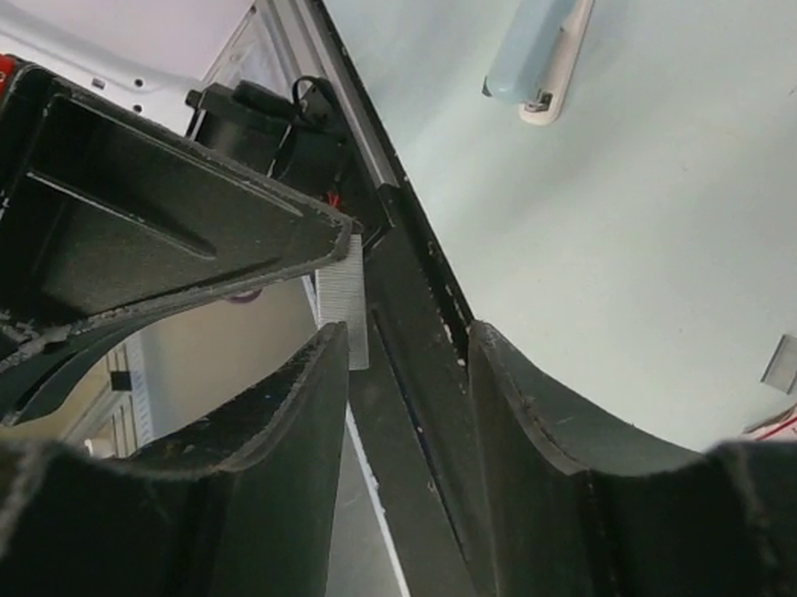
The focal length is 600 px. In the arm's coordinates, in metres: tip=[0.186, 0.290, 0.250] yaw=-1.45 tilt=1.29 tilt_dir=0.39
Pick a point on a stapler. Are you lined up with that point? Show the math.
Stapler: at (543, 37)
Going straight down, the gripper lands at: (709, 388)
Gap right in the image ~ -0.054 m
Gap up in the image ~ 0.221 m
Image right, in the arm's axes = (cos(yaw), sin(yaw)) = (cos(-1.45), sin(-1.45)) = (0.121, -0.993)
Image up, in the arm's axes = (-sin(yaw), cos(yaw)) = (0.993, 0.121)
Move = gap right * image right + gap up * image up = -0.054 * (0.121, -0.993) + 0.221 * (0.993, 0.121) = (0.213, 0.080) m
Goal = tip + move = (0.186, 0.290) + (0.213, 0.080) = (0.399, 0.370) m
Distance to move = sqrt(0.213**2 + 0.080**2) = 0.228 m
Lined up (within 0.02 m)? 0.228 >= 0.02, so no
